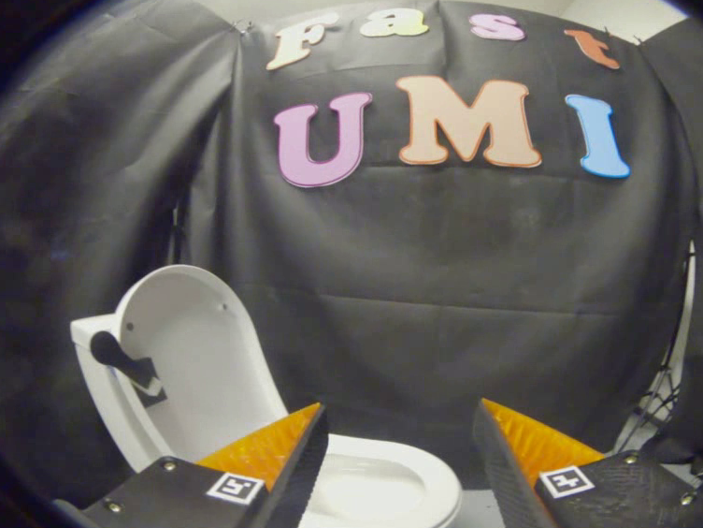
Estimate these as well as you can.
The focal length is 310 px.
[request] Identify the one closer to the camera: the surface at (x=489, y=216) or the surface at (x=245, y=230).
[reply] the surface at (x=489, y=216)
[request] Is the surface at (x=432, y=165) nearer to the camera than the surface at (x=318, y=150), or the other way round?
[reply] the surface at (x=432, y=165)
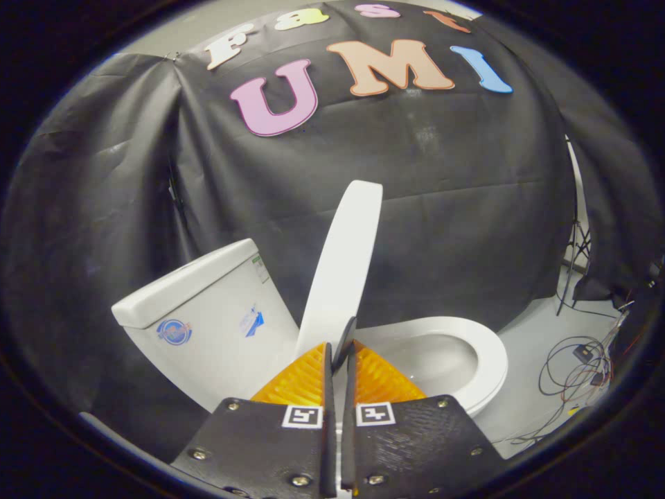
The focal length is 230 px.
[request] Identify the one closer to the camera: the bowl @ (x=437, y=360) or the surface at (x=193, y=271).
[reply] the surface at (x=193, y=271)
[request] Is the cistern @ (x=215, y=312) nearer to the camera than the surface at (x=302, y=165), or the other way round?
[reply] the cistern @ (x=215, y=312)
